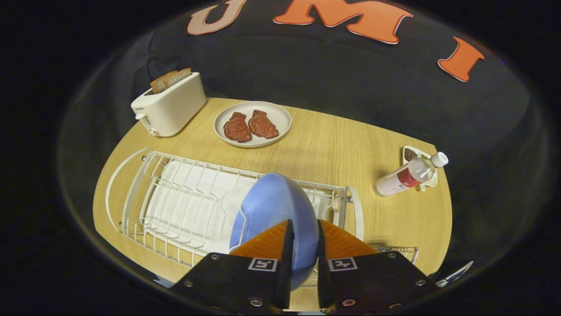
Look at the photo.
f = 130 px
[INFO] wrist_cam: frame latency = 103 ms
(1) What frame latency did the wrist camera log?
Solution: 103 ms
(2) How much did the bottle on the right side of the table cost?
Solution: I can't tell the bottle's price from the photo.
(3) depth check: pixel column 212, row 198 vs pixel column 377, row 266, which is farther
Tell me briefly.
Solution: Pixel column 212, row 198, by depth.
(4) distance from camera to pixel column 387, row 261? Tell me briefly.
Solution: About 4.1 cm from the camera.
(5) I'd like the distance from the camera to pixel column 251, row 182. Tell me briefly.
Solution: Maybe 27.5 cm.
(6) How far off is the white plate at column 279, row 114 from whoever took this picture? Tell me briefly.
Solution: It's 39.0 cm away.
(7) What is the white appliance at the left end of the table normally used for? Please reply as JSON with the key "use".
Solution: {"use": "toasting slices of bread"}
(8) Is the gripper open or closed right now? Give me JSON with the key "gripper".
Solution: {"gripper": "closed"}
